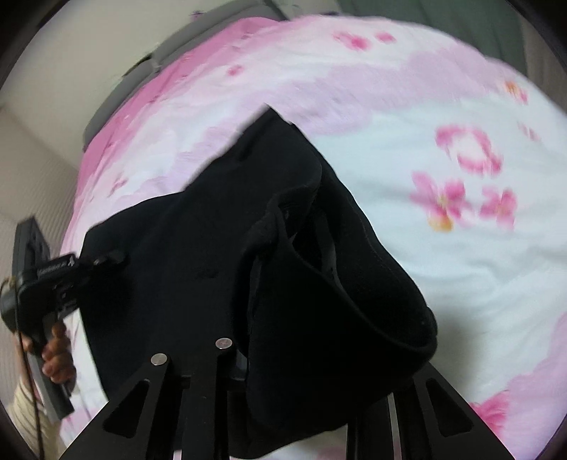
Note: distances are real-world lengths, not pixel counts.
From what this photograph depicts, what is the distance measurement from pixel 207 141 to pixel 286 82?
0.139m

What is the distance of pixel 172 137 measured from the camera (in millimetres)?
326

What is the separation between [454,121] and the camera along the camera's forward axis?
5.65 inches

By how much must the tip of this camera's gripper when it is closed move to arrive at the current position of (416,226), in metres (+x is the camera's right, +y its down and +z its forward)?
(0.090, -0.048, 0.005)

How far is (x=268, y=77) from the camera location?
27.2 cm

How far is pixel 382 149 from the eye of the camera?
0.165 m

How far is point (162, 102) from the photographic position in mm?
555

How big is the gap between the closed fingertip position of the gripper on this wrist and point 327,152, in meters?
0.138

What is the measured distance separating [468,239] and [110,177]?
749 millimetres

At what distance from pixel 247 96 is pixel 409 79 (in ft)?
0.755

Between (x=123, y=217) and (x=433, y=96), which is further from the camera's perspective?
(x=123, y=217)

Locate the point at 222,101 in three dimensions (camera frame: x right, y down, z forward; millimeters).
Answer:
(-108, -235, 295)

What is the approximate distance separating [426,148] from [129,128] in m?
1.067

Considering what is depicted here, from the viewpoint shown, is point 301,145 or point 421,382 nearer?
point 421,382

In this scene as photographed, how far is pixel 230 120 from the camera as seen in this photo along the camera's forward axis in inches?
10.02

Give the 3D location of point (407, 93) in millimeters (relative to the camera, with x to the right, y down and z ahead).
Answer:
(139, -174, 179)

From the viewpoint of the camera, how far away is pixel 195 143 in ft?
0.910

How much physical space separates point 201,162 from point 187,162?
1.25 inches

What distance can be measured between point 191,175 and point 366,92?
0.245m

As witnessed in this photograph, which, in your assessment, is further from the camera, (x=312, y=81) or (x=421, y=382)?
(x=312, y=81)

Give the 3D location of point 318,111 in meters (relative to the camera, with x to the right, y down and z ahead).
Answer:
(0.034, -0.146, 0.209)

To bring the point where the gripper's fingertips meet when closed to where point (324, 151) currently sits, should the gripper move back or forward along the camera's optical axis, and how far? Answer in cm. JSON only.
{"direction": "forward", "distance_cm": 5.9}

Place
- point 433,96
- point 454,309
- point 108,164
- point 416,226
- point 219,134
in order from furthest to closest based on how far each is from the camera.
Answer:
point 108,164 > point 219,134 > point 433,96 > point 416,226 > point 454,309

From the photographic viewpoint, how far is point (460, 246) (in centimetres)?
11.5

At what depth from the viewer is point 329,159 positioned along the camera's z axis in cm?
18.3

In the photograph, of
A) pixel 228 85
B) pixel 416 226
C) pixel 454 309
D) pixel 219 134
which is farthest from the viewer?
pixel 228 85

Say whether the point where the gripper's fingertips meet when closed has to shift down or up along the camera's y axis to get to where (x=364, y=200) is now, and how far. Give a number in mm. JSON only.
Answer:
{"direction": "up", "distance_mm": 69}
